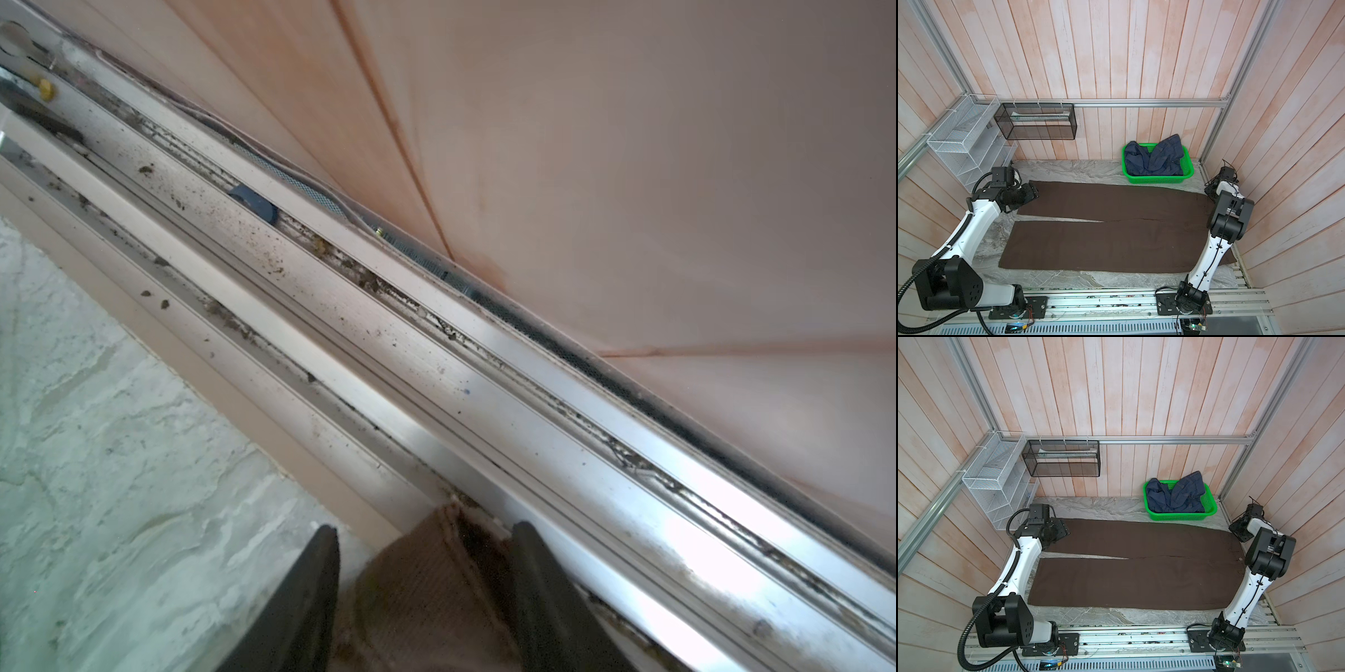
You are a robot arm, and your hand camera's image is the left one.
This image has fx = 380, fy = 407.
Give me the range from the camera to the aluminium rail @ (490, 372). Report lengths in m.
~0.16 meters
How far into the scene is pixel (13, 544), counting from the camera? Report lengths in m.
~0.13 meters
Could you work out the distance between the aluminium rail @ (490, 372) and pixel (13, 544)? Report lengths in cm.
~19 centimeters
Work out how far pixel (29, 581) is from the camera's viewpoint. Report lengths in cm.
~13 centimeters
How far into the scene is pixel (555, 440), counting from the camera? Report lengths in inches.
~6 inches
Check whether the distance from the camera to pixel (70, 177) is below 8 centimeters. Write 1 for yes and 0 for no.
0
